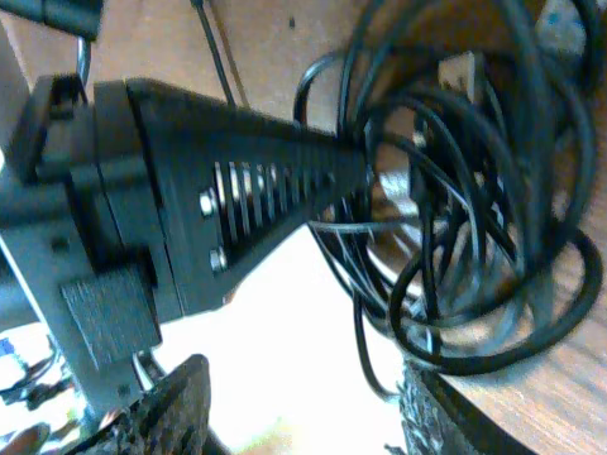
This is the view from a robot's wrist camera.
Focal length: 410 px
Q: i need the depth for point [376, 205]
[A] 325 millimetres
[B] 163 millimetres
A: [B]
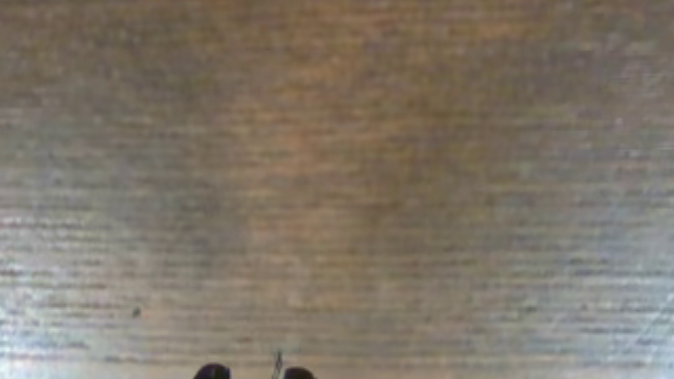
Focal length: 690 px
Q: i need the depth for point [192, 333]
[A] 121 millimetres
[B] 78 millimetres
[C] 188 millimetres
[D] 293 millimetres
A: [A]
